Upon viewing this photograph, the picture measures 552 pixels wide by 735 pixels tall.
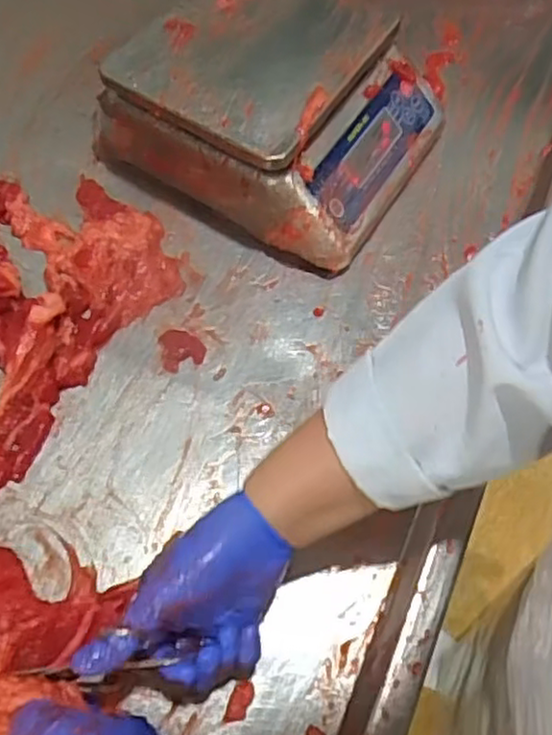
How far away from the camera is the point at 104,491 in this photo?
0.54m

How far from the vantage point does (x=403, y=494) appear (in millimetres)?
410

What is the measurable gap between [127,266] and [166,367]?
10.3cm

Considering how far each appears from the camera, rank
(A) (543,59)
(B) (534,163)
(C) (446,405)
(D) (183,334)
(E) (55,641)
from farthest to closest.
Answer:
(A) (543,59), (B) (534,163), (D) (183,334), (E) (55,641), (C) (446,405)

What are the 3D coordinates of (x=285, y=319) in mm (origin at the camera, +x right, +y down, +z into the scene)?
(9, -44, 603)

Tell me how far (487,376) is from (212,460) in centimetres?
26.0

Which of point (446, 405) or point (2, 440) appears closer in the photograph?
point (446, 405)

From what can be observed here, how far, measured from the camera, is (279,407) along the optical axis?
566 mm

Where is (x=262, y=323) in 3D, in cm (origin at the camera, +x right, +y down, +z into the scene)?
(-1.1, -3.9, 60.1)

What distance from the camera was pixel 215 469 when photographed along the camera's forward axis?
1.798 feet

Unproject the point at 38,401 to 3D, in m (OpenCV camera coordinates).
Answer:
(-0.185, 0.025, 0.551)

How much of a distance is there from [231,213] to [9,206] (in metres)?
0.20

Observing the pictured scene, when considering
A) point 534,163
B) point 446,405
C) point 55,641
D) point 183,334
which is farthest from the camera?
point 534,163

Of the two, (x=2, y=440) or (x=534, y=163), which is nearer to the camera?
(x=2, y=440)

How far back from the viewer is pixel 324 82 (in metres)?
0.57

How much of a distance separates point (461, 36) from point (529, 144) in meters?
0.17

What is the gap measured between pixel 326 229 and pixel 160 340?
0.17 m

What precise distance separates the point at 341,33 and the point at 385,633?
49.2 cm

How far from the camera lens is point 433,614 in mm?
488

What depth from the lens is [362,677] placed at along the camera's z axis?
484mm

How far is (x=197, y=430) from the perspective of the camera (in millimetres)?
561

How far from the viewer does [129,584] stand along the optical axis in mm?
496

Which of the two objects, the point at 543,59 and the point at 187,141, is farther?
the point at 543,59
